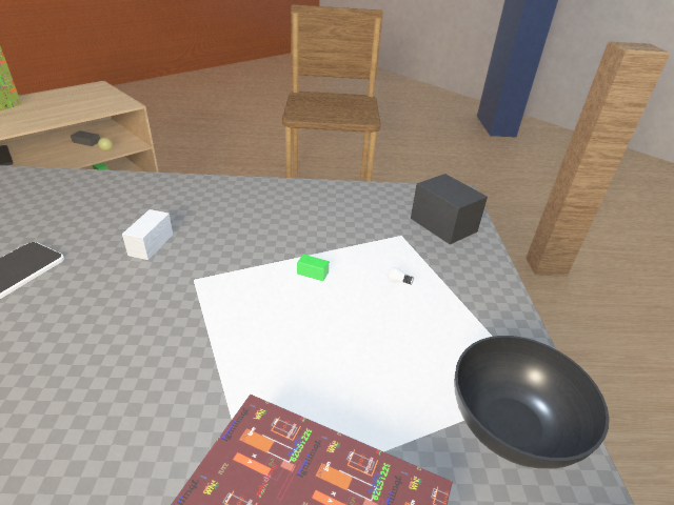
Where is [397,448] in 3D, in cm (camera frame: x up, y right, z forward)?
(-20.8, 6.4, 48.9)

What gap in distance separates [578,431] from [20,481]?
1.839 ft

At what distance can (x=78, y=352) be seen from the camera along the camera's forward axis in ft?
1.858

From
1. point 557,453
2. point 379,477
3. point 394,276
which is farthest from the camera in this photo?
point 394,276

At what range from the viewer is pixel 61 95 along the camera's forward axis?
1.500 meters

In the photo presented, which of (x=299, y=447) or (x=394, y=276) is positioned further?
(x=394, y=276)

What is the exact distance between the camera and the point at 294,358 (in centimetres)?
57.7

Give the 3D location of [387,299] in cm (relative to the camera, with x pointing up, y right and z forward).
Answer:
(-6.8, 7.3, 67.3)

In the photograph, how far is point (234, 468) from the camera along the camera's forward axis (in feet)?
1.328

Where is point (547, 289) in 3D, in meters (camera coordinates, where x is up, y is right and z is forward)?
(-0.155, 0.870, 1.913)

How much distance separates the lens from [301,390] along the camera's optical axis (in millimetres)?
540

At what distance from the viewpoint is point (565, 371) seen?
0.526 meters

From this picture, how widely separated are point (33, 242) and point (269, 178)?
426 millimetres

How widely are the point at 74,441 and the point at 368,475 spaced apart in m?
0.306

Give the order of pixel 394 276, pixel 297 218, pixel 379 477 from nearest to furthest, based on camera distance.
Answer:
pixel 379 477
pixel 394 276
pixel 297 218

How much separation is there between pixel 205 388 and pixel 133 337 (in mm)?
132

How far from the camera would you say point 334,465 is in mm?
412

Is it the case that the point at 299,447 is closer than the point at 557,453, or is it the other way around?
the point at 299,447

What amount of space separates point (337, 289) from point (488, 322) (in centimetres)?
21.8

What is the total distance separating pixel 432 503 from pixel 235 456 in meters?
0.176

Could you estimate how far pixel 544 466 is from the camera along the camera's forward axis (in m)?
0.432

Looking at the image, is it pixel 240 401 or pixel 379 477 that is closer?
pixel 379 477

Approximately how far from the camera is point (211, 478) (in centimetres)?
39.7
